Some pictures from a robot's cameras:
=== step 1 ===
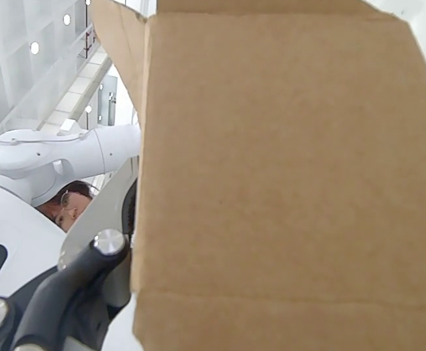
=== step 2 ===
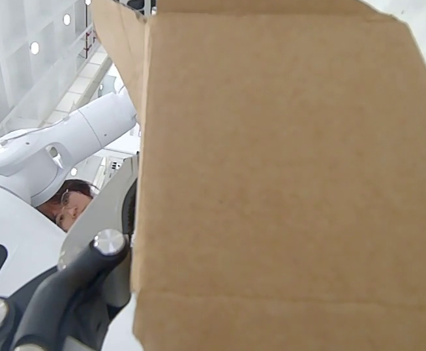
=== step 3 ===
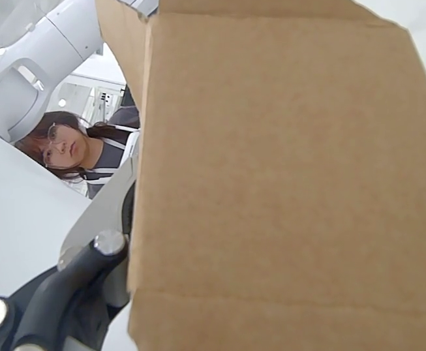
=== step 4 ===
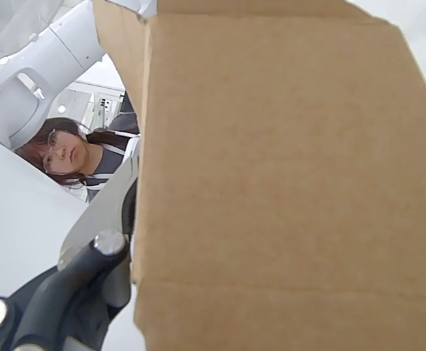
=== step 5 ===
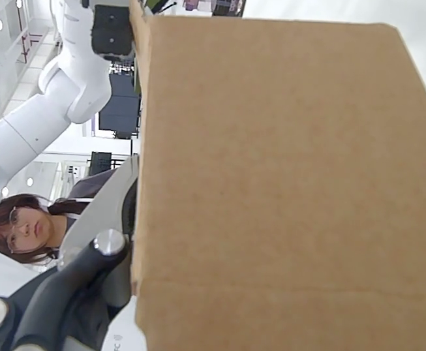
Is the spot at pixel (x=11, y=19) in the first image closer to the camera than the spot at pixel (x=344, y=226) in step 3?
nope
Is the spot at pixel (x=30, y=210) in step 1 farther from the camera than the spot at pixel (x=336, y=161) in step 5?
yep
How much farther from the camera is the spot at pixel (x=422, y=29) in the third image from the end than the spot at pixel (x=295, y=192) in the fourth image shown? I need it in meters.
0.284 metres
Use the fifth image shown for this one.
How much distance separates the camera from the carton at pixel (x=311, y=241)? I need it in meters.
0.067 metres
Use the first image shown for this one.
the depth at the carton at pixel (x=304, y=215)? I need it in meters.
0.069 metres
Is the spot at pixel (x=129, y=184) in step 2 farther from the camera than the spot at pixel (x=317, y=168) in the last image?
yep
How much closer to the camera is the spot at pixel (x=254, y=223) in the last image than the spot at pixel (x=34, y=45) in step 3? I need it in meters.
0.344 metres
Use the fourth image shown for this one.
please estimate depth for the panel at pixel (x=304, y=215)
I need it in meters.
0.068 metres
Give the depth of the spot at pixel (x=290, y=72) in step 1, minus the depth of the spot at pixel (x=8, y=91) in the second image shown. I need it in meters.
-4.708 metres
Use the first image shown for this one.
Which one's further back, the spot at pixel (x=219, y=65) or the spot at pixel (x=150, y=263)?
the spot at pixel (x=219, y=65)
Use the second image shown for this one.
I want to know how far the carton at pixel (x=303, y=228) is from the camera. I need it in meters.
0.069 metres
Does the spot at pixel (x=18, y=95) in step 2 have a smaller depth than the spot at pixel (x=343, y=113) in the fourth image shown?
nope
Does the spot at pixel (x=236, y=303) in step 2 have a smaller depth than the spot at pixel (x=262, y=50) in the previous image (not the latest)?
yep
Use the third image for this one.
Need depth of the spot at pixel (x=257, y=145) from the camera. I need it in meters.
0.074 metres
